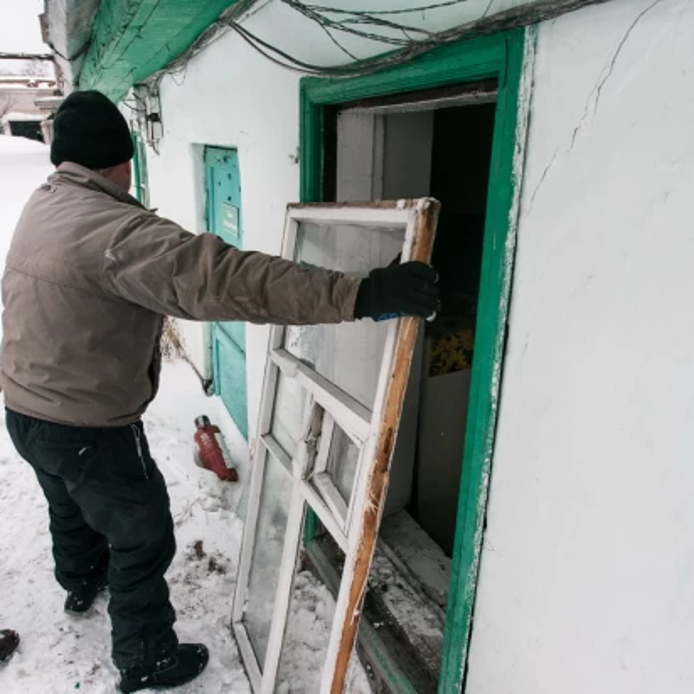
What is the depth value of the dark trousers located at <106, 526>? 2.11m
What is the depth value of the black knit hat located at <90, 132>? 1.96m
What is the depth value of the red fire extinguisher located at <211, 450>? 3.54m
